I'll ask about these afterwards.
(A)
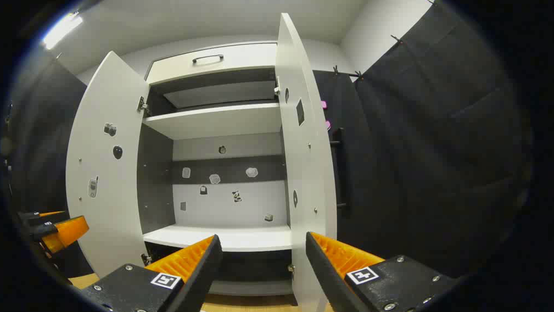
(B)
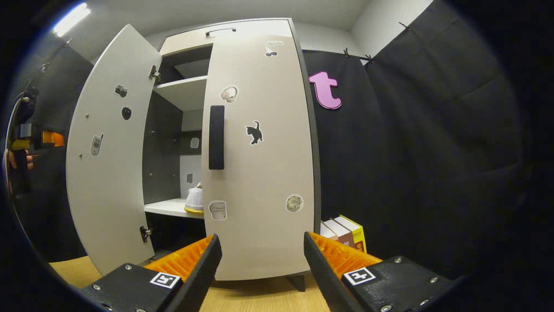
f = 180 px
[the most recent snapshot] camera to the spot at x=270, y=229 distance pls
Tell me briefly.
Roughly 39.1 cm.
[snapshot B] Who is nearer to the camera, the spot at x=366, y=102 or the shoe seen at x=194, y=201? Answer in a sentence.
It's the shoe seen at x=194, y=201.
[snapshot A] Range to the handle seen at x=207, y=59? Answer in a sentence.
The handle seen at x=207, y=59 sits about 51.3 cm away.
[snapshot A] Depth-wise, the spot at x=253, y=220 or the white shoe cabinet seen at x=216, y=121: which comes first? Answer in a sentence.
I'd say the white shoe cabinet seen at x=216, y=121.
